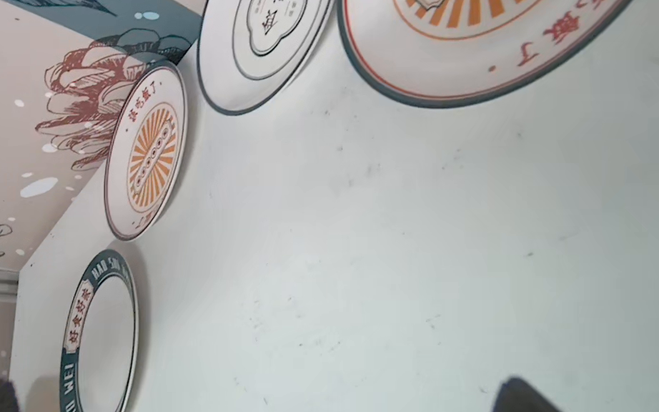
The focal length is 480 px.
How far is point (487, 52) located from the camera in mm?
245

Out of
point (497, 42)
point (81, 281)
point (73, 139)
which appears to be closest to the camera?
point (497, 42)

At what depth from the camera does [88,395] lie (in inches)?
19.29

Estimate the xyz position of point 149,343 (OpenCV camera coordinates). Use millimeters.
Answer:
(-164, 114, 435)

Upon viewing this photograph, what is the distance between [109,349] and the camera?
47.8 centimetres

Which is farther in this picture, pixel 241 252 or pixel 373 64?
pixel 241 252

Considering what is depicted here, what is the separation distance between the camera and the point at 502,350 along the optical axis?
23.2 centimetres

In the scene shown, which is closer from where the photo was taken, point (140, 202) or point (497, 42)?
point (497, 42)

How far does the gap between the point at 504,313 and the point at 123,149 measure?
1.467 feet

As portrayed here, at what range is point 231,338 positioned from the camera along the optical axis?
357 millimetres

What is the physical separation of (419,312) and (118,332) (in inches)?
13.30

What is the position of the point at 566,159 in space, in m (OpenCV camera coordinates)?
(0.098, -0.021, 0.222)

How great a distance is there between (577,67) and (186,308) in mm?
320

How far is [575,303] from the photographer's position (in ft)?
0.70

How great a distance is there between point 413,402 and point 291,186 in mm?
144

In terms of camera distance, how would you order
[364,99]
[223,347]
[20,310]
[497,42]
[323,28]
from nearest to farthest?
[497,42] → [364,99] → [323,28] → [223,347] → [20,310]

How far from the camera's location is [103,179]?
59.0cm

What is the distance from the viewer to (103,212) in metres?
0.57

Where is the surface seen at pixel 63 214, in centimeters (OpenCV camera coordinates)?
(-39.3, 1.4, 67.0)

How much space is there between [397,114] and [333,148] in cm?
5.0

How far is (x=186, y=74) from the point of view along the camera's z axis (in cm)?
47.6

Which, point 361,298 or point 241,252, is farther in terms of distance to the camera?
point 241,252

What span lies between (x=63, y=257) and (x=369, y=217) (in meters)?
0.53
